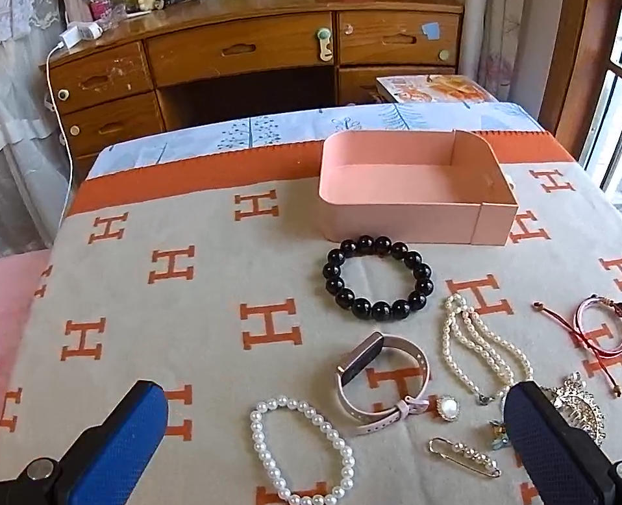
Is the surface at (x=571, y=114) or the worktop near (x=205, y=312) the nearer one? worktop near (x=205, y=312)
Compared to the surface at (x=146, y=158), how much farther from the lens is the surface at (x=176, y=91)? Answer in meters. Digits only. 0.582
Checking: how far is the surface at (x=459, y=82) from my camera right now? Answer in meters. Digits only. 0.856
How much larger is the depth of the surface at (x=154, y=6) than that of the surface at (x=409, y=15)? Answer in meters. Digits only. 0.224
